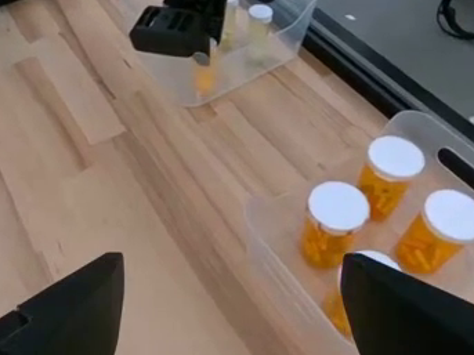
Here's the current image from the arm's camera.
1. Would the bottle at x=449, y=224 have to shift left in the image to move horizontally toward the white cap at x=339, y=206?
yes
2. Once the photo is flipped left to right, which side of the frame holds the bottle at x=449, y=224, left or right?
left
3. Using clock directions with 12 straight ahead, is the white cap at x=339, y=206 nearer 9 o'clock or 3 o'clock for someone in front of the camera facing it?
9 o'clock
